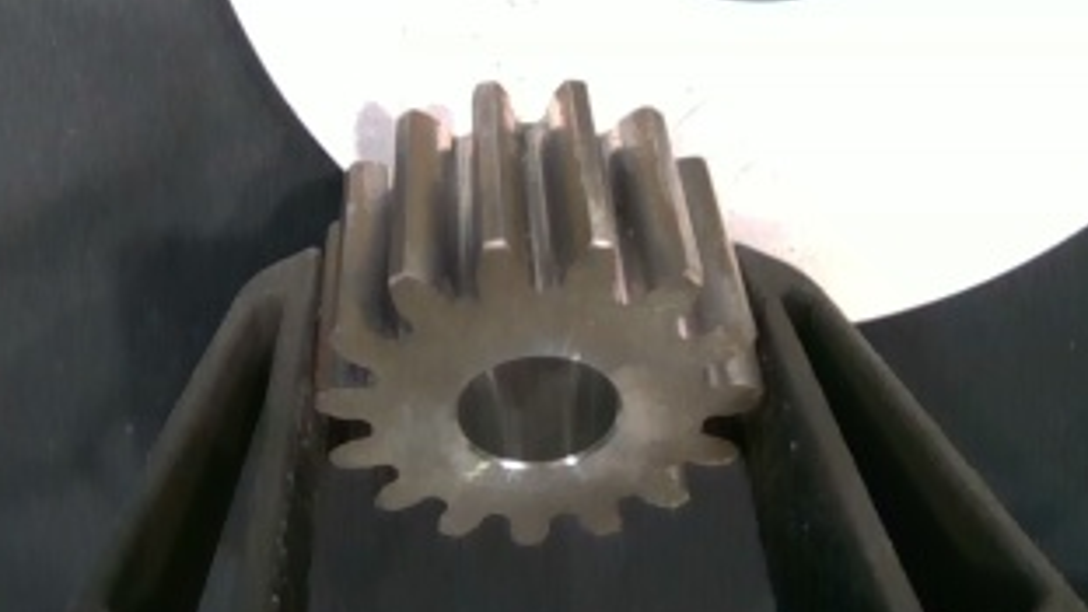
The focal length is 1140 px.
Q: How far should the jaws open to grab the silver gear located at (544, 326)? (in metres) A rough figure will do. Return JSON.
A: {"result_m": 0.04}
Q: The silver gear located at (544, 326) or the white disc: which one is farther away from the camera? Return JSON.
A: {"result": "white disc"}
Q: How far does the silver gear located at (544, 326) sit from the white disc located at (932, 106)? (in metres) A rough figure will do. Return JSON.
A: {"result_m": 0.07}
